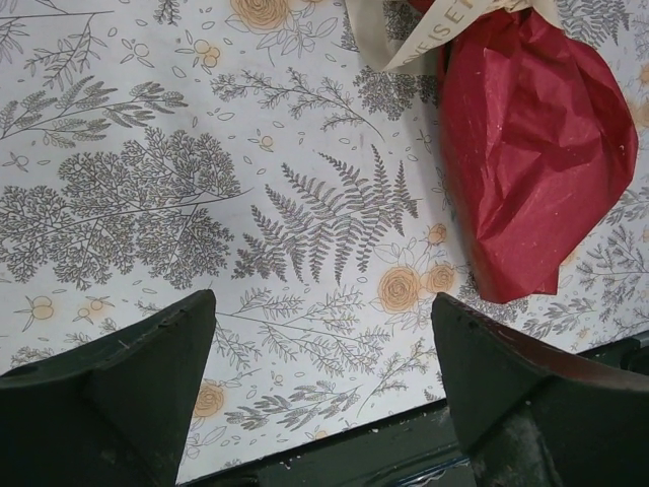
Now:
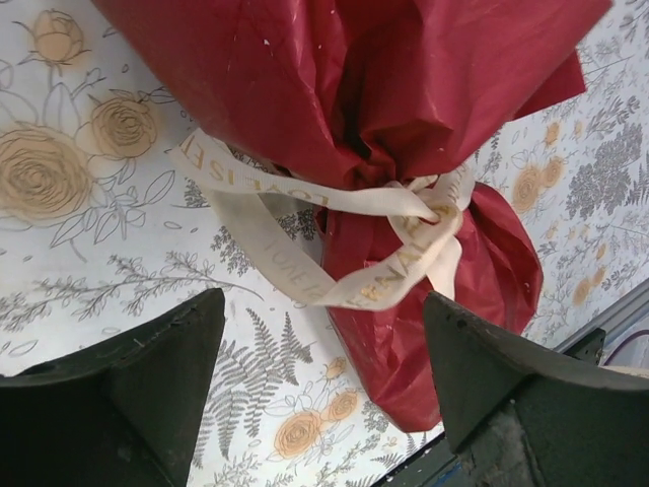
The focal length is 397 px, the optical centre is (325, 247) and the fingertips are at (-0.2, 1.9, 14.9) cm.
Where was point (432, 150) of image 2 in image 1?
out of view
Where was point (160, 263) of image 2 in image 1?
[318, 83]
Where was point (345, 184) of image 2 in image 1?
out of view
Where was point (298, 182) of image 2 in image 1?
out of view
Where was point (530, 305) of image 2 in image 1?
[626, 171]
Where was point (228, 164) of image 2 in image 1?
out of view
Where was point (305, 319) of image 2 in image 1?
[416, 172]
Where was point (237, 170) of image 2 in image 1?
out of view
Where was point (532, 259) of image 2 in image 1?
[625, 113]
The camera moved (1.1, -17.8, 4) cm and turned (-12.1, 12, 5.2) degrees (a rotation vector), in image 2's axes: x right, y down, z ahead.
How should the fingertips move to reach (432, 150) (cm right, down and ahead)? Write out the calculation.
Match in image 1: out of view, so can't triangulate
Depth by eye ≈ 13.8 cm
Right of the camera = (x − centre x) × depth / focal length = (432 − 325) × 13.8 / 397 = 3.7 cm
Down from the camera = (y − centre y) × depth / focal length = (150 − 247) × 13.8 / 397 = -3.4 cm
Offset = (right, down, depth) − fingertips = (3.7, -3.4, 13.8) − (-0.2, 1.9, 14.9) = (3.9, -5.3, -1.1) cm
Between the fingers? no
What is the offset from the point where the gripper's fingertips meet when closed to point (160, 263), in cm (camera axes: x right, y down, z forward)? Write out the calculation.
Match in image 1: (318, 83)
Lens distortion: small
Without the rotation = (318, 83) rotated by (12.1, -12, -5.2) degrees = (205, -28)
Shift in y = -28 − 263 = -291 px
Pixels from centre = -28 − 247 = -275 px
Depth = (focal length × move down − pixels from centre × move ahead) / shift = (397 × (-17.8) − (-275) × 4) / (-291) = (-7066.6 − (-1100)) / (-291) = -5966.6 / (-291) = 20.5 cm
Right of the camera = (x − centre x) × depth / focal length = (160 − 325) × 20.5 / 397 = -8.5 cm
Down from the camera = (y − centre y) × depth / focal length = (263 − 247) × 20.5 / 397 = 0.8 cm
Offset = (right, down, depth) − fingertips = (-8.5, 0.8, 20.5) − (-0.2, 1.9, 14.9) = (-8.3, -1.1, 5.6) cm
Between the fingers? no
